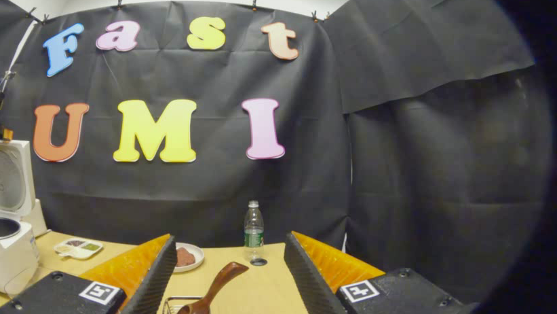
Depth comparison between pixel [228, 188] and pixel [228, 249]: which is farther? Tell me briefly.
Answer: Pixel [228, 188], by depth.
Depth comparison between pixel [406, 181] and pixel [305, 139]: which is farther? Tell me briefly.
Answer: Pixel [305, 139], by depth.
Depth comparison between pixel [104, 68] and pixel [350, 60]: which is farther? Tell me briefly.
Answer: Pixel [350, 60], by depth.
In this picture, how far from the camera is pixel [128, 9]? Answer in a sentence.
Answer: That's 67.5 cm.
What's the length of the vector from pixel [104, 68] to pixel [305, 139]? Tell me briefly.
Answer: About 101.7 cm, straight-line.
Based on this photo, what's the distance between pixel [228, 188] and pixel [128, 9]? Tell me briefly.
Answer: 120.9 cm
